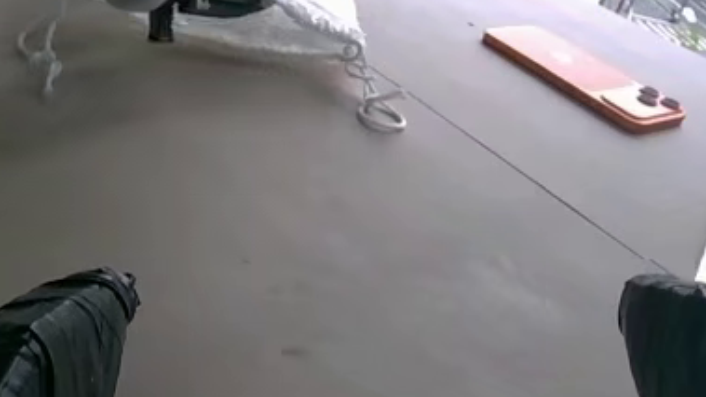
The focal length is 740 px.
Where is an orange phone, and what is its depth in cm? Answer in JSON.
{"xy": [639, 109], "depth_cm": 50.9}
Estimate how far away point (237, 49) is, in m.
0.46
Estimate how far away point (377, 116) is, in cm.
43.0
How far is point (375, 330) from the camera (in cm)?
27.7
